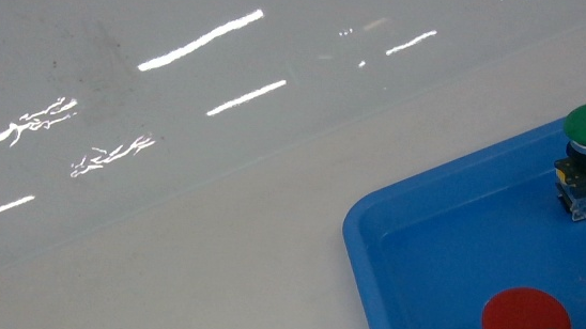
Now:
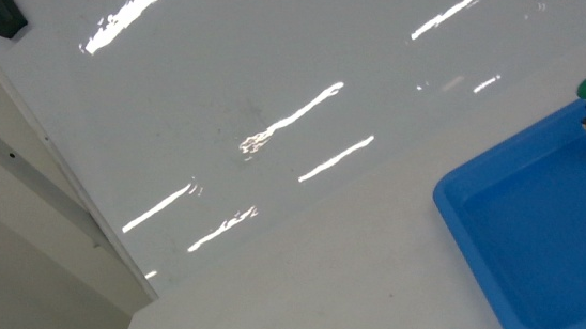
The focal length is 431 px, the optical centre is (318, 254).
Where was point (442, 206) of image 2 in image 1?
[352, 243]
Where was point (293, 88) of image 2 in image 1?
[169, 19]
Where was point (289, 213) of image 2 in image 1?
[155, 193]
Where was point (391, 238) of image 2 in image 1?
[281, 270]
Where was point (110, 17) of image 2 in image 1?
out of view
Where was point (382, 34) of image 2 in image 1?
out of view
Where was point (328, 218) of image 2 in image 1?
[204, 214]
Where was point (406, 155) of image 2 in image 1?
[317, 143]
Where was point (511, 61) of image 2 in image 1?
[462, 43]
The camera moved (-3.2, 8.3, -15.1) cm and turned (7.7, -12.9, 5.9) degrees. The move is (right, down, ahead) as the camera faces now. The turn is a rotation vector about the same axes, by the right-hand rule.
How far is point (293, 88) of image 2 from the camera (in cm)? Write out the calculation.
Same point in image 1: (169, 19)
Lens distortion: small
Without the rotation = (169, 19) rotated by (-7.7, 12.9, -5.9) degrees = (259, 109)
Disparity in x = 259 - 293 = -34 px
Pixels from centre = 259 - 318 = -59 px
Depth = (focal length * move right - pixels from centre * move ahead) / disparity = (431 * (-3.2) - (-59) * (-15.1)) / (-34) = (-1379.2 - 890.9) / (-34) = -2270.1 / (-34) = 66.8 cm
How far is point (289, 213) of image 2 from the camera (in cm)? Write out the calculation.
Same point in image 1: (155, 193)
Lens distortion: small
Without the rotation = (155, 193) rotated by (-7.7, 12.9, -5.9) degrees = (257, 264)
Disparity in y = 264 - 213 = 51 px
Pixels from centre = 264 - 254 = 10 px
Depth = (focal length * move down - pixels from centre * move ahead) / disparity = (431 * 8.3 - 10 * (-15.1)) / 51 = (3577.3 - (-151)) / 51 = 3728.3 / 51 = 73.1 cm
